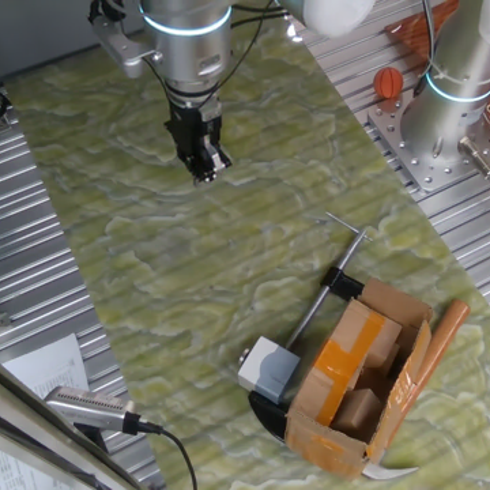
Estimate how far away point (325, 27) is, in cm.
65.6
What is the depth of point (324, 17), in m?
0.642
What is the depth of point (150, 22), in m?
0.706
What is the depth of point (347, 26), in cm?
67.2
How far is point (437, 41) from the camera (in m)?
1.035
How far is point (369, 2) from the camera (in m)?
0.666
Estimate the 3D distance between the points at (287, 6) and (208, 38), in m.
0.101
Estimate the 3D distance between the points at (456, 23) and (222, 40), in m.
0.424
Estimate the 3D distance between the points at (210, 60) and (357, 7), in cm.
18.4
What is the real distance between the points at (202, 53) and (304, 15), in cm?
13.4
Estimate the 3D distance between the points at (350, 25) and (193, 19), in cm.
16.8
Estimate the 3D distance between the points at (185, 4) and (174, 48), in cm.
6.3
